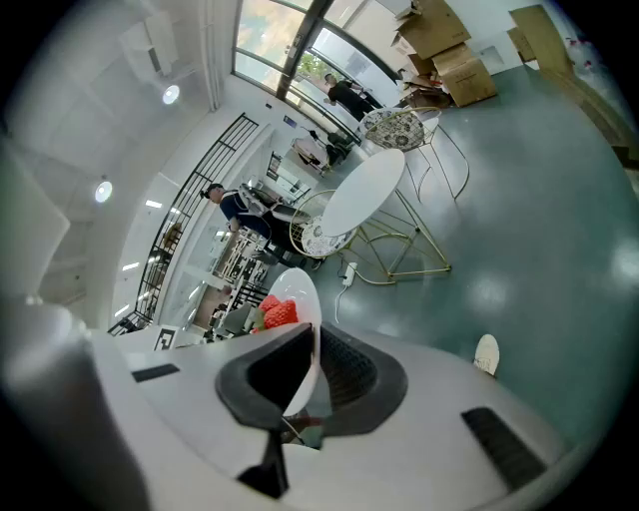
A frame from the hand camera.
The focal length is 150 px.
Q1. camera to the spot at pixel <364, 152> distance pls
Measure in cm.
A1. 297.2 cm

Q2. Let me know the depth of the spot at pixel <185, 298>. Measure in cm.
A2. 408.5 cm

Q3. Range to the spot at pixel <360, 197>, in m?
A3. 0.577 m

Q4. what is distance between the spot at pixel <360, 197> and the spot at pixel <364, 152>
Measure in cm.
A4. 327.8 cm

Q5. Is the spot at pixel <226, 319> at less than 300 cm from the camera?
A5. yes

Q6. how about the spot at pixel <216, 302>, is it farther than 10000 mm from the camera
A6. no

